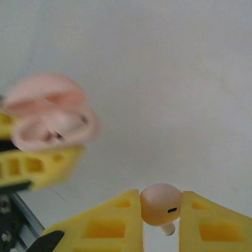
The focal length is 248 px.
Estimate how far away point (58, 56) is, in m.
0.37
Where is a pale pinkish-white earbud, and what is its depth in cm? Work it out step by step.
Pixel: (159, 207)
Endpoints: (157, 226), (162, 183)
Size in pixels = sqrt((162 - 157)^2 + (226 - 183)^2) = 43 px
True size ≈ 1.5 cm
Depth = focal length * true size / size in pixels = 248 * 1.5 / 43 = 8.7 cm
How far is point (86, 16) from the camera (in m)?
0.35
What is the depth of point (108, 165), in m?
0.29
